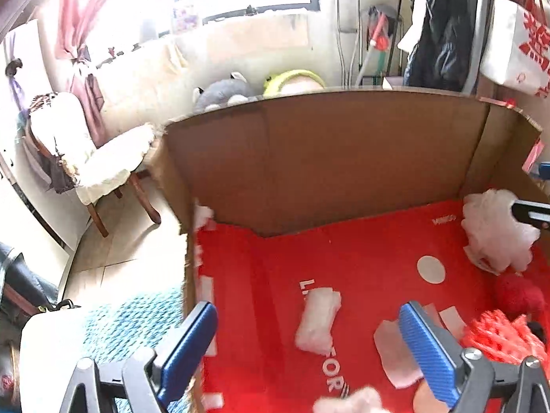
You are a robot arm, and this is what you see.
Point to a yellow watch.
I don't see a yellow watch.
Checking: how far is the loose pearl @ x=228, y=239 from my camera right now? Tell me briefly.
No loose pearl in view, so I can't say.
